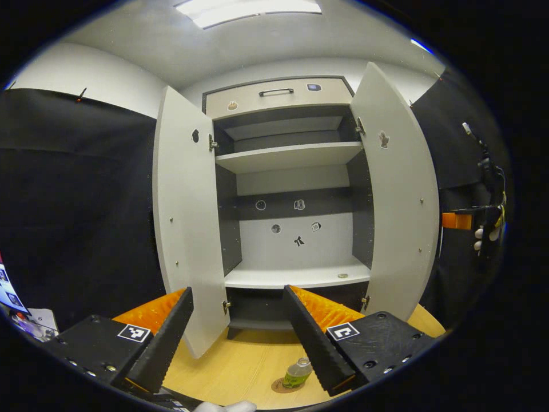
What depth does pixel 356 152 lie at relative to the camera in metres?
0.552

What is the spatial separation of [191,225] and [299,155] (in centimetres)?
41.0

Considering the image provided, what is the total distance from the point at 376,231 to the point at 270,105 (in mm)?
527

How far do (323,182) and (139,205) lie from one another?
97.7cm

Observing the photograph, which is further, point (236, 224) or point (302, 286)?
point (236, 224)

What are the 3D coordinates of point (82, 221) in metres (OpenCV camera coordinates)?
(-0.878, 0.082, 0.492)

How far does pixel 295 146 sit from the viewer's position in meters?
0.516

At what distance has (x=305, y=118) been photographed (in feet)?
1.907

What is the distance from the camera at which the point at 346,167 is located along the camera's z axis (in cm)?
71.6

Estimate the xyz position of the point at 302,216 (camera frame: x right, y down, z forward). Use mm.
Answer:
(114, 48, 739)

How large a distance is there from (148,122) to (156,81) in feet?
3.907

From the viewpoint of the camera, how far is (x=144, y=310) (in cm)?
8.0

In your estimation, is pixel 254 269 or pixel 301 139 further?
pixel 301 139

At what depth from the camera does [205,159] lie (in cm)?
45.7

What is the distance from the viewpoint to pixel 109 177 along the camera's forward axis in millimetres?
655

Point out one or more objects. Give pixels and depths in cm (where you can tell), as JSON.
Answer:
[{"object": "cabinet", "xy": [292, 188], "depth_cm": 74.5}, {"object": "small coin-like disc", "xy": [342, 275], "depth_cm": 51.3}, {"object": "small green-labelled bottle", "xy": [297, 374]}]

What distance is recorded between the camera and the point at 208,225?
0.448 m

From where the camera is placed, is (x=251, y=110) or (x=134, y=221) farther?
(x=134, y=221)
